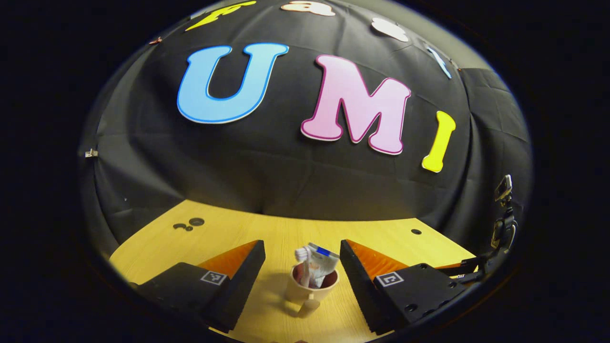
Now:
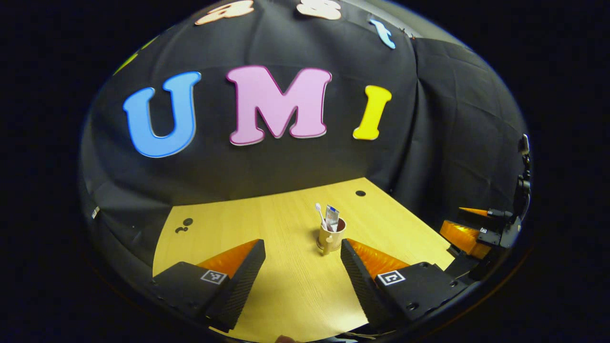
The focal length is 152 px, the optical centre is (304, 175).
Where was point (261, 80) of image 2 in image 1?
[350, 74]
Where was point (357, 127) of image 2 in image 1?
[427, 155]
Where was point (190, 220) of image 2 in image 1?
[201, 221]
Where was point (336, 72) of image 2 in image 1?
[412, 90]
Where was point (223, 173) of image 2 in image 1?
[270, 172]
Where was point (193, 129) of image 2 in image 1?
[259, 99]
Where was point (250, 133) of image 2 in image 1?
[328, 126]
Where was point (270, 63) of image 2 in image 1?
[358, 62]
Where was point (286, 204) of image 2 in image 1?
[336, 233]
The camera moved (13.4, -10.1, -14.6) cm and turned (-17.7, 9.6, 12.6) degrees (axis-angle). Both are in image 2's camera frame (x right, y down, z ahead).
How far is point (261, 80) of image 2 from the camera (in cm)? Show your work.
In image 1: (350, 74)
Lens distortion: too large to triangulate
Depth by eye ≈ 37.9 cm
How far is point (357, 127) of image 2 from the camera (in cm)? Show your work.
In image 1: (427, 155)
Lens distortion: too large to triangulate
Depth by eye ≈ 61.6 cm
